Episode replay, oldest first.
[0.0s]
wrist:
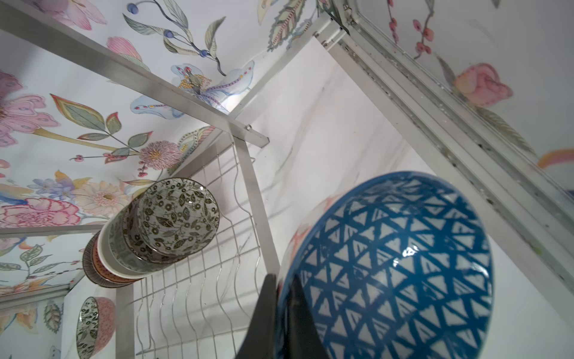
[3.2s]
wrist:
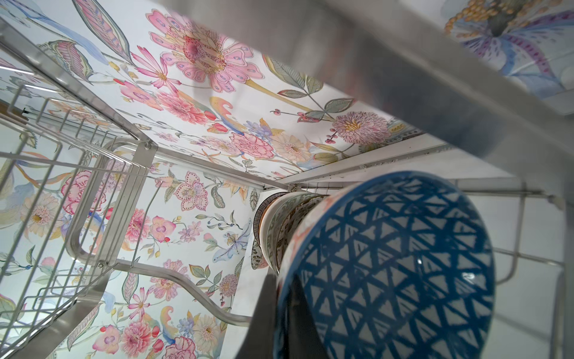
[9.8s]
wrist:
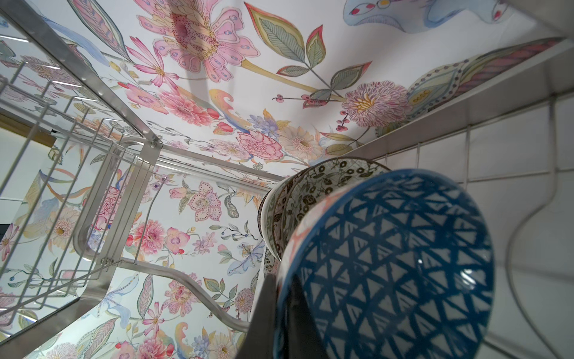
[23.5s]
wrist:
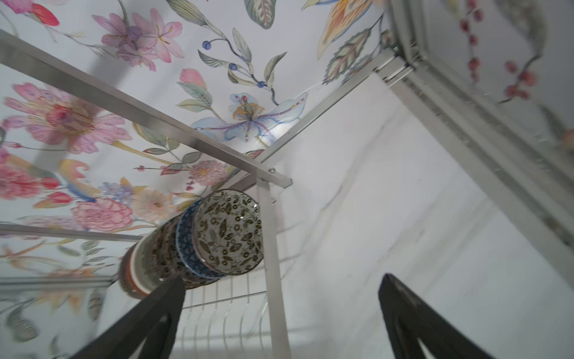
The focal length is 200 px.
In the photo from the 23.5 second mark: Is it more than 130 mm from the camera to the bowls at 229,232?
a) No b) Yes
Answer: b
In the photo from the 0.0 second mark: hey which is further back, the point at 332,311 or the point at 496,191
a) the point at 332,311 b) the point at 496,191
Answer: b
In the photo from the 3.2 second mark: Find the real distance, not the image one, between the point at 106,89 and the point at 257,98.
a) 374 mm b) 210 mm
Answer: a
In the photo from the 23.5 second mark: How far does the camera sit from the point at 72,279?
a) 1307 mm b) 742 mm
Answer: b
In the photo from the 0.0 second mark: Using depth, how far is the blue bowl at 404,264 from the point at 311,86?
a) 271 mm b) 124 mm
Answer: a
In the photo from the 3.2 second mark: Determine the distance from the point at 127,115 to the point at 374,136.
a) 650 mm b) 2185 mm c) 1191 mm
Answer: a
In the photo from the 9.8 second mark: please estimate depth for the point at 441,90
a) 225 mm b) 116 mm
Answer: a
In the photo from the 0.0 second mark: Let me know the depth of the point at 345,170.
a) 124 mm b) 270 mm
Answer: b
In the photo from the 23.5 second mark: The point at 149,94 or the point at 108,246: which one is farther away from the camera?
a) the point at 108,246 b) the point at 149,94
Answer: a
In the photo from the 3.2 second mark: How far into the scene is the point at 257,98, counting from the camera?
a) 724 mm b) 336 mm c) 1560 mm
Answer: b
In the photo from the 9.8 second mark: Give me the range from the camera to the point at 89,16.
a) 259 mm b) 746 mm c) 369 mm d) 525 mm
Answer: a
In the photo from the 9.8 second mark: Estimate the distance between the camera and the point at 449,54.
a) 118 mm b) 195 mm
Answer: b
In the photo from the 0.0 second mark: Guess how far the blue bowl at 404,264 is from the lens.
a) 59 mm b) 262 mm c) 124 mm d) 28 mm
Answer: c
